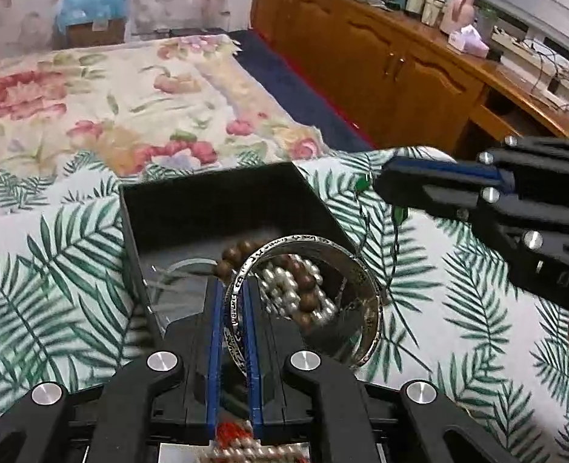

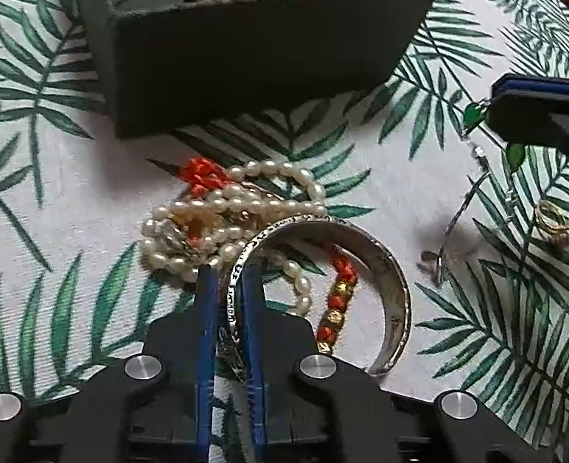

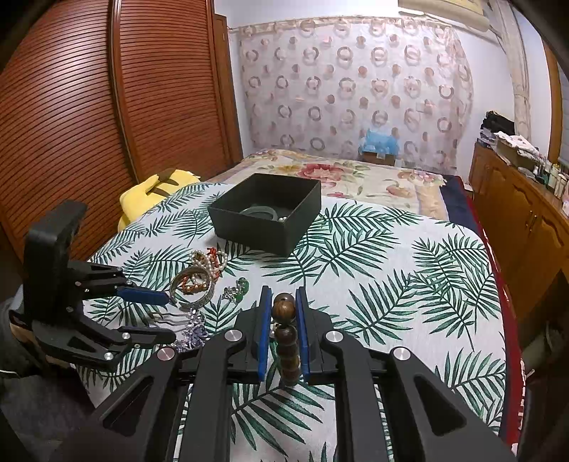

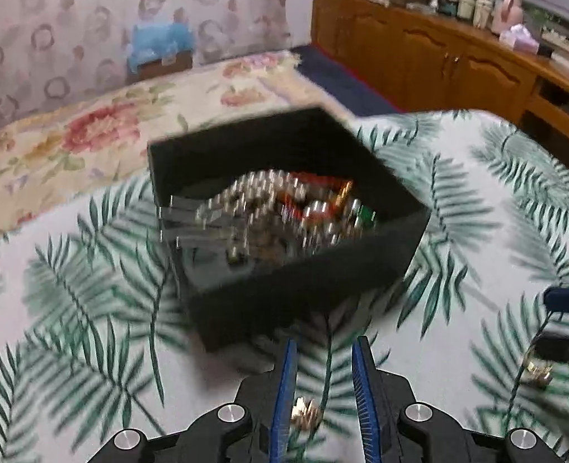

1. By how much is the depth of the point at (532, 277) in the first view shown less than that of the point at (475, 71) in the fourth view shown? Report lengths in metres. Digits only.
1.020
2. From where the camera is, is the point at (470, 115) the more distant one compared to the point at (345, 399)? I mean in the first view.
yes
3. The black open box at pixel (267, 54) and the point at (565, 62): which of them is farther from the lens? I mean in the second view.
point at (565, 62)
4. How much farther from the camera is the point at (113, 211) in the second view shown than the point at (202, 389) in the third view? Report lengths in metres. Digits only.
0.088
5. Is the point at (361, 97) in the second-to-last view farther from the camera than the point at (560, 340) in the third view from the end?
yes
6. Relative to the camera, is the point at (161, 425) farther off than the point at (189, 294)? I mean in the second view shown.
no
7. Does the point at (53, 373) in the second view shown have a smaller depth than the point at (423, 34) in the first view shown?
yes
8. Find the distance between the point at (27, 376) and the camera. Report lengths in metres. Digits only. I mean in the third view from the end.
0.110
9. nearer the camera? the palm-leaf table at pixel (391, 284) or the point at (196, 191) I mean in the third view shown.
palm-leaf table at pixel (391, 284)
